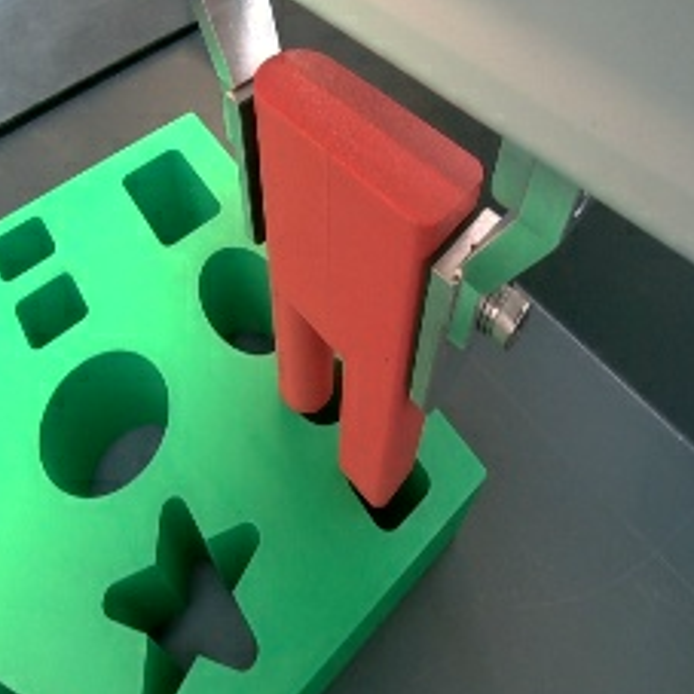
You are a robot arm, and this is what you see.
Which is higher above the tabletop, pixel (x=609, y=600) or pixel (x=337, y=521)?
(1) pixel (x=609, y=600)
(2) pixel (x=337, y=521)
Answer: 2
